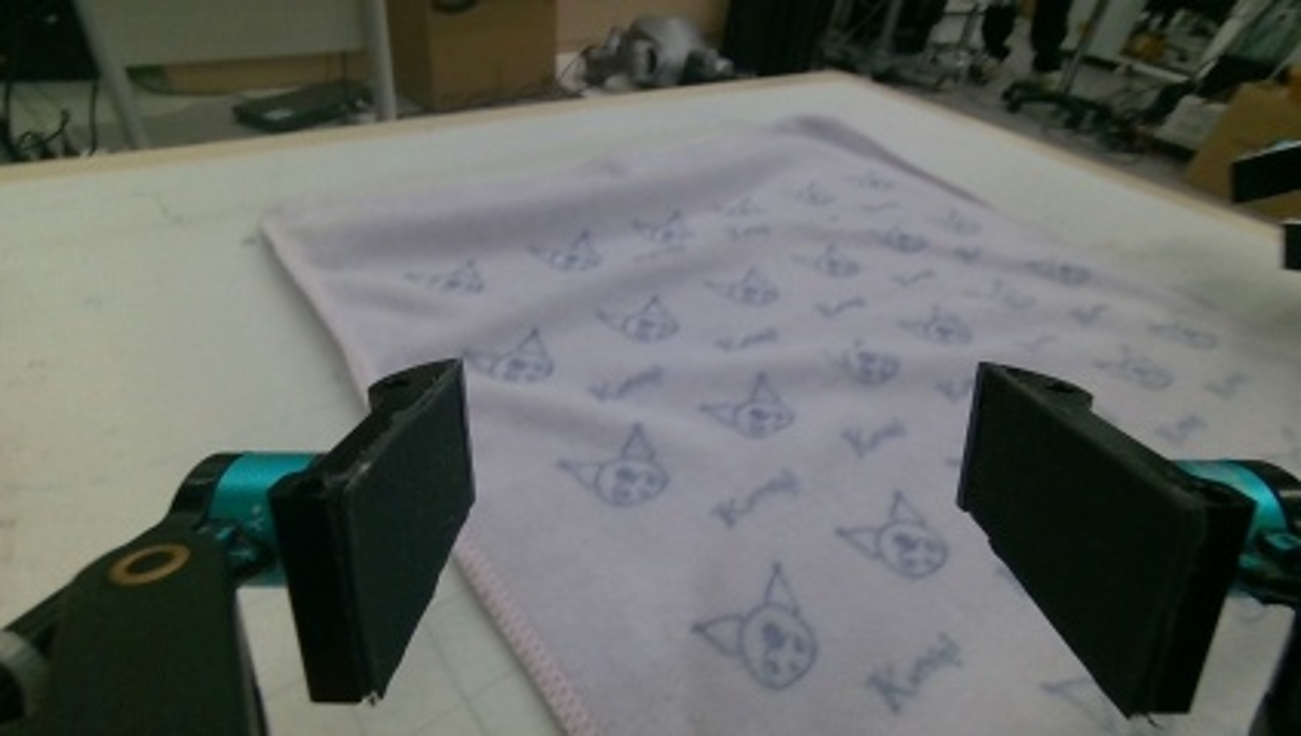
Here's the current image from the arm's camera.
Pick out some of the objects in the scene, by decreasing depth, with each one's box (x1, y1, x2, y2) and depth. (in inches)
- office chair: [1003, 0, 1111, 129]; 124.1 in
- brown cardboard box: [1184, 83, 1301, 221]; 96.2 in
- brown cardboard box: [387, 0, 555, 110]; 89.1 in
- brown cardboard box: [163, 52, 368, 95]; 79.8 in
- light purple blanket: [264, 120, 1301, 736]; 9.1 in

